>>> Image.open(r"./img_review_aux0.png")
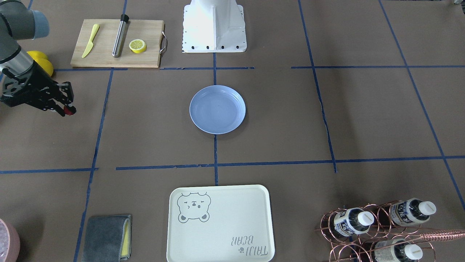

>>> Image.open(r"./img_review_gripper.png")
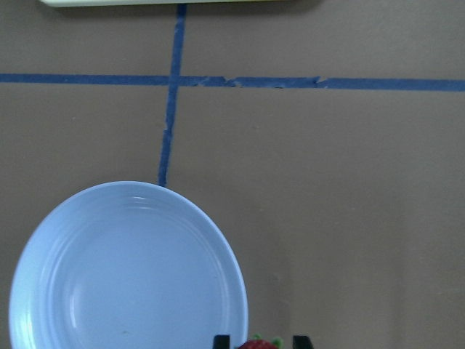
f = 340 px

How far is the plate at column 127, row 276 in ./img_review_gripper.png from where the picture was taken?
29.1 centimeters
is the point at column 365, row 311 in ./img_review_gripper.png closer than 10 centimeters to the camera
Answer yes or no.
No
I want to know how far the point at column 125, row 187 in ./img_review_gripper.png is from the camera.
28.1 centimeters
